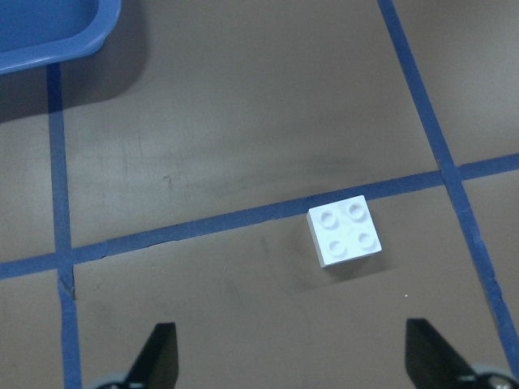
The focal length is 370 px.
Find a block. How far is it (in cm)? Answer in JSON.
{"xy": [343, 231], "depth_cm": 20.5}
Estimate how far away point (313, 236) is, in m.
0.217
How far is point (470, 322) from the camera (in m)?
0.206
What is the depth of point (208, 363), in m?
0.207
